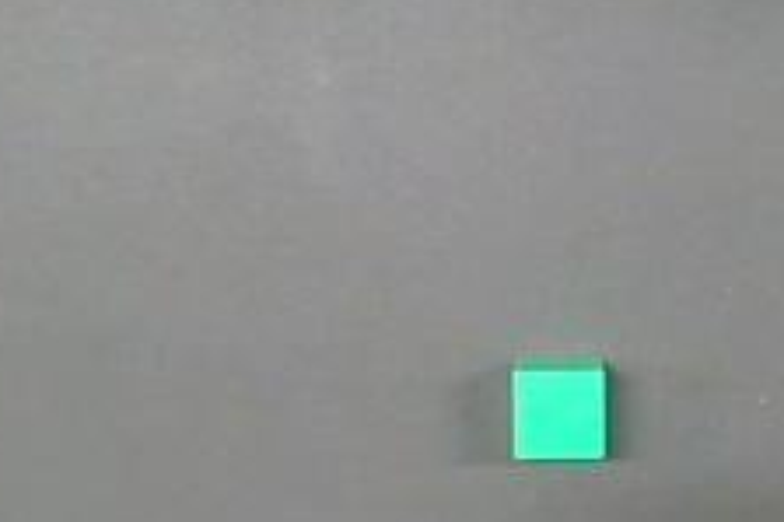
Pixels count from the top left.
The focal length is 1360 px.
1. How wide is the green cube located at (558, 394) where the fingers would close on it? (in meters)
Around 0.038 meters.
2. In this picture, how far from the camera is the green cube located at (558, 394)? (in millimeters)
Around 540 millimeters.
